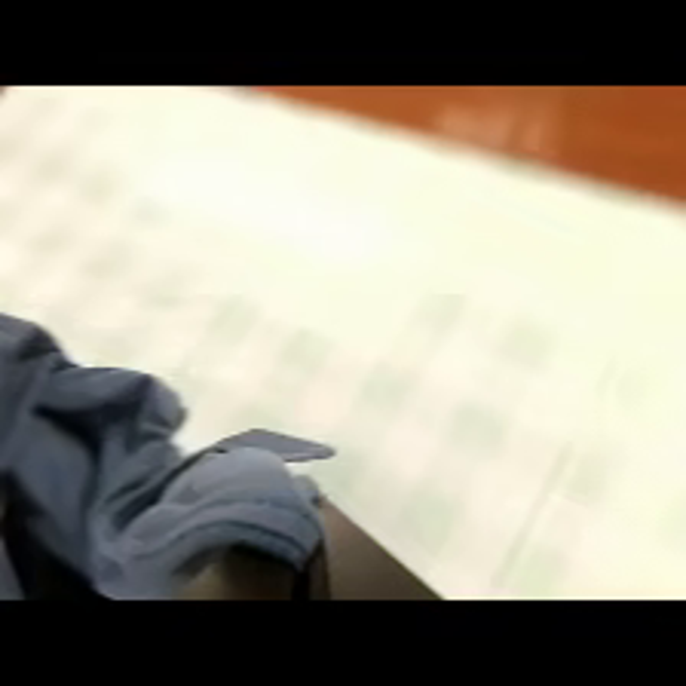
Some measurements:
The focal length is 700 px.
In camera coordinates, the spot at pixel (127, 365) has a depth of 23.9 inches.
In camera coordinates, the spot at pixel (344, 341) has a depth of 22.5 inches.
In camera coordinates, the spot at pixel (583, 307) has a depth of 21.3 inches.
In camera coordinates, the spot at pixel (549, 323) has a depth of 21.4 inches.
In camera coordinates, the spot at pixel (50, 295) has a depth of 26.0 inches.
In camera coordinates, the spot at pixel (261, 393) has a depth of 22.1 inches.
